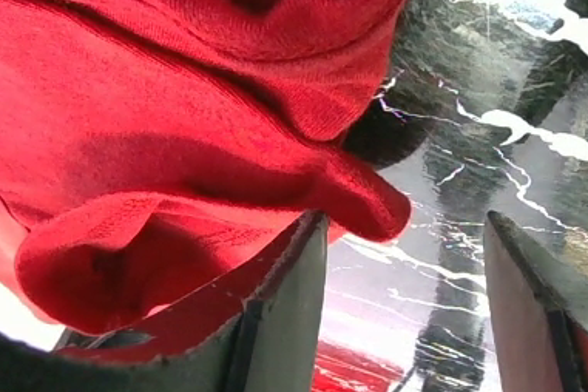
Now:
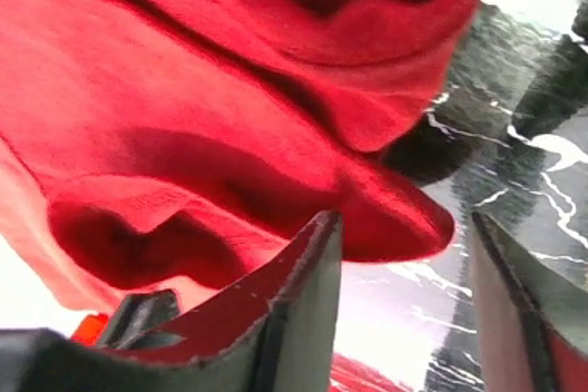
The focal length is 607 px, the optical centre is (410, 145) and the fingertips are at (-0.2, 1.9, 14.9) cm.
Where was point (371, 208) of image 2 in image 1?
[334, 194]
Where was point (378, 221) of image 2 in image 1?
[341, 206]
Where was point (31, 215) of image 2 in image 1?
out of view
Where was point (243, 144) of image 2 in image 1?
[202, 141]
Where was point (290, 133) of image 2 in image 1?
[248, 127]
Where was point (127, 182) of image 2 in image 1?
[100, 202]
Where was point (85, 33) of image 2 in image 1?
[28, 45]
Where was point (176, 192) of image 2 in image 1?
[144, 197]
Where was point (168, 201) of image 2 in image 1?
[139, 208]
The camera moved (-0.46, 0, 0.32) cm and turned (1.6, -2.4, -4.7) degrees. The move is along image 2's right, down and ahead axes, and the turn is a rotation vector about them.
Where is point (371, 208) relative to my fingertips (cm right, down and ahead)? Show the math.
Match in image 1: (334, 194)
Lens distortion: small
Without the rotation = (334, 194) rotated by (-1.6, 2.4, 4.7) degrees = (355, 205)
Shift in x = 355 − 371 = -16 px
Pixels from centre = 355 − 410 = -55 px
Depth = (focal length × move right − pixels from centre × move ahead) ÷ shift = (607 × (-0.46) − (-55) × 0.32) ÷ (-16) = (-279.22 − (-17.6)) ÷ (-16) = -261.62 ÷ (-16) = 16.4 cm
Right of the camera = (x − centre x) × depth ÷ focal length = (371 − 410) × 16.4 ÷ 607 = -1.1 cm
Down from the camera = (y − centre y) × depth ÷ focal length = (208 − 145) × 16.4 ÷ 607 = 1.7 cm
From the fingertips = (right, down, depth) − fingertips = (-1.1, 1.7, 16.4) − (-0.2, 1.9, 14.9) = (-0.9, -0.2, 1.5) cm
Between the fingers? maybe
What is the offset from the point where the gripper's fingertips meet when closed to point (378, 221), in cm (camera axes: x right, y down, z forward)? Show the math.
Match in image 1: (341, 206)
Lens distortion: small
Without the rotation = (341, 206) rotated by (-1.6, 2.4, 4.7) degrees = (361, 218)
Shift in x = 361 − 378 = -17 px
Pixels from centre = 361 − 410 = -49 px
Depth = (focal length × move right − pixels from centre × move ahead) ÷ shift = (607 × (-0.46) − (-49) × 0.32) ÷ (-17) = (-279.22 − (-15.68)) ÷ (-17) = -263.54 ÷ (-17) = 15.5 cm
Right of the camera = (x − centre x) × depth ÷ focal length = (378 − 410) × 15.5 ÷ 607 = -0.8 cm
Down from the camera = (y − centre y) × depth ÷ focal length = (221 − 145) × 15.5 ÷ 607 = 1.9 cm
From the fingertips = (right, down, depth) − fingertips = (-0.8, 1.9, 15.5) − (-0.2, 1.9, 14.9) = (-0.6, 0.0, 0.6) cm
Between the fingers? yes
